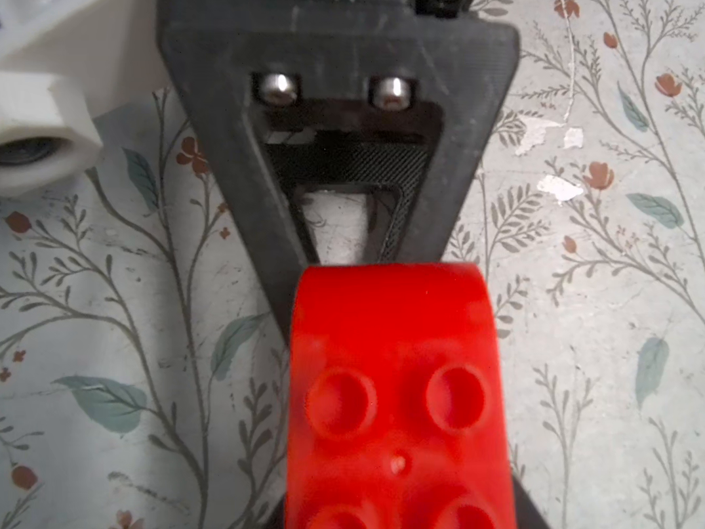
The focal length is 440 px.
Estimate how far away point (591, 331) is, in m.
0.165
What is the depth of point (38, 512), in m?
0.139
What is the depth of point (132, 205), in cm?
17.0
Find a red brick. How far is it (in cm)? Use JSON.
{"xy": [397, 430], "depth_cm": 6.5}
